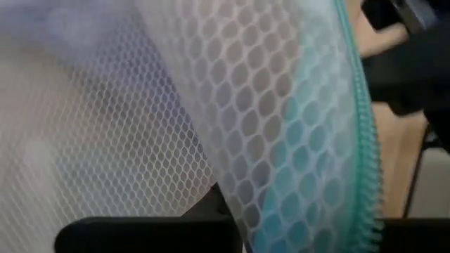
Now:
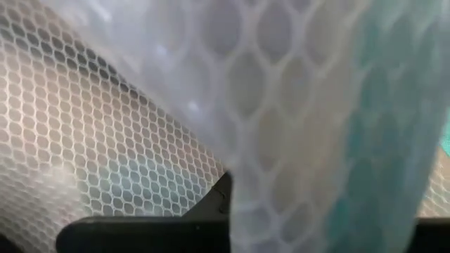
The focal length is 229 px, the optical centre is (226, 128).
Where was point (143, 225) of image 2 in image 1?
on the gripper
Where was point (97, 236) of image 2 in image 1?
on the gripper
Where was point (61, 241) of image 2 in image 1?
on the gripper
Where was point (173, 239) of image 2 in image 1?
on the gripper
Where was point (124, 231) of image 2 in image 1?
on the gripper
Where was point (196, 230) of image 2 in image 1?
on the gripper
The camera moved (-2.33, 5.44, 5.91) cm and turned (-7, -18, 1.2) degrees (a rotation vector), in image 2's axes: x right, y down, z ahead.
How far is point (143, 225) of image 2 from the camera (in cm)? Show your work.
Match in image 1: it moves with the camera, so can't triangulate
Depth ~ 3.4 cm
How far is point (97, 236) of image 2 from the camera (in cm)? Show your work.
Match in image 1: it moves with the camera, so can't triangulate
Depth ~ 3.5 cm
